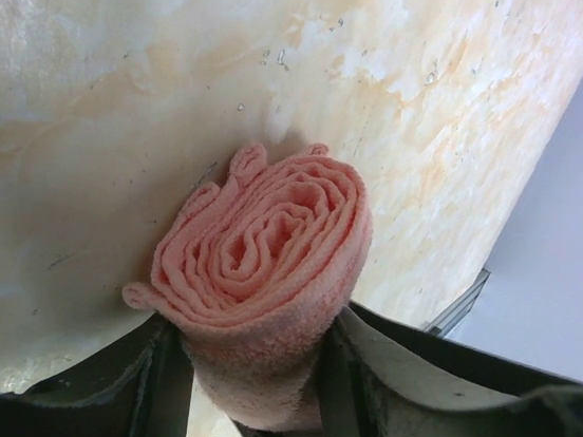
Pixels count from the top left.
Hey, is the pink towel at pixel 259,260 within 1.9cm of your fingertips right now?
Nope.
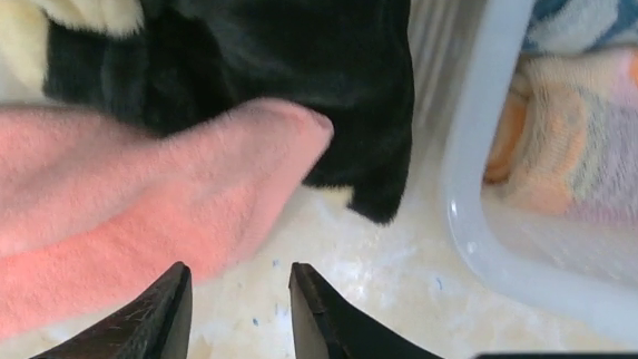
Hey, is the towel at pixel 608,157 within 9cm of your fingertips right now?
Nope.
